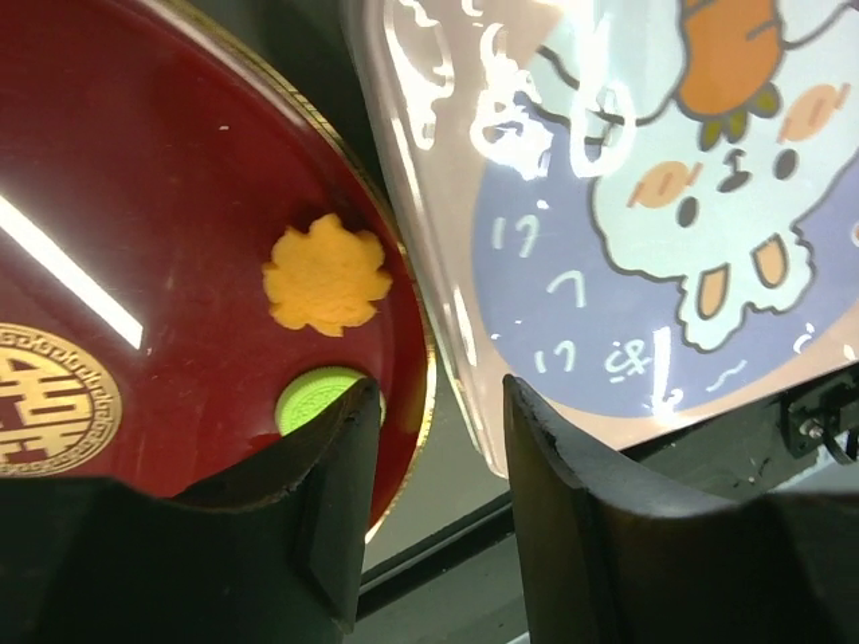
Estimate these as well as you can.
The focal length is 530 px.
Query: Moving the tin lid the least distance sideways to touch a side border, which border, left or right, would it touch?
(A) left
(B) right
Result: B
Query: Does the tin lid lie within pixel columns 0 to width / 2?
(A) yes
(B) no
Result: B
